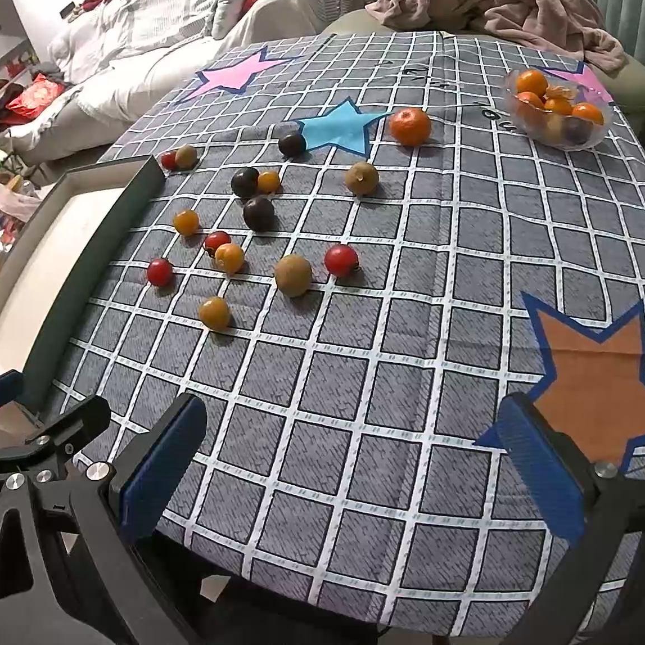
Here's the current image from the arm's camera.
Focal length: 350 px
Teleop here, how wide is the brown round fruit at pixel x=294, y=270 so I can set the jaws, in centimetres?
about 2.5 cm
How far do you reckon the brown round fruit at pixel x=294, y=270 is from the red tomato at pixel x=160, y=273, in centimetres?
about 11.7 cm
which of the red tomato at pixel x=160, y=273 and the orange at pixel x=410, y=125 does the camera see from farther away
the orange
